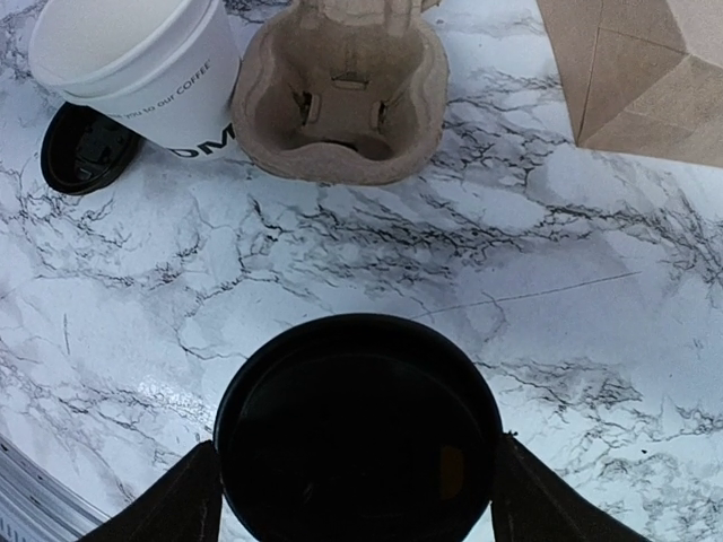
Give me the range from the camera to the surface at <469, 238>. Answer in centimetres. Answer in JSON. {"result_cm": 22.0}
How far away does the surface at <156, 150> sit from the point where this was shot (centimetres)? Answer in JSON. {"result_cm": 23.3}
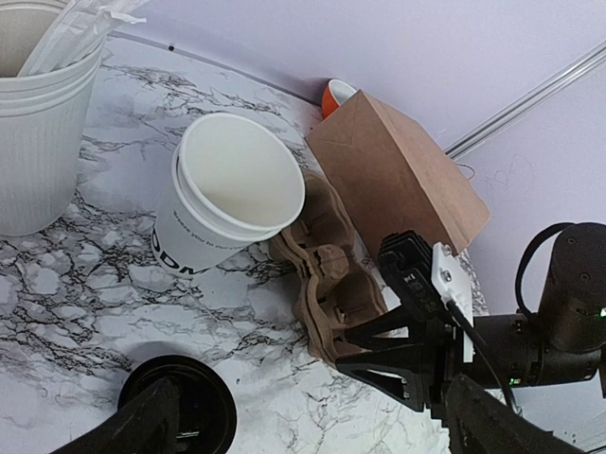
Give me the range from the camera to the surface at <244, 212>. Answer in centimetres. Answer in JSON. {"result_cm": 24.7}
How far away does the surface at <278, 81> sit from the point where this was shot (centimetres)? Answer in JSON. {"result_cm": 52.2}
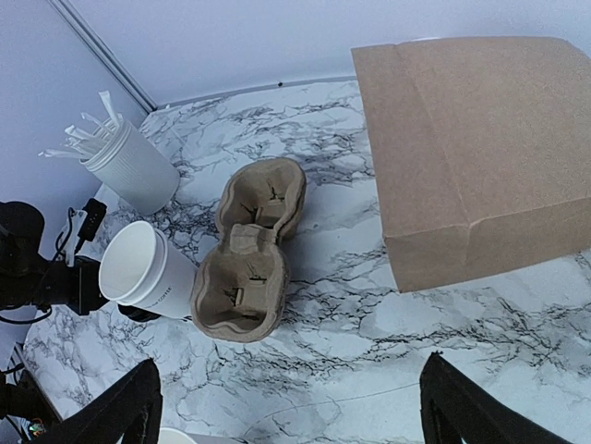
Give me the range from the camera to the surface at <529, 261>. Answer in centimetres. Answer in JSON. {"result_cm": 23.5}
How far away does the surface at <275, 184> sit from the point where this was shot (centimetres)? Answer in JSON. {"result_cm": 39.0}
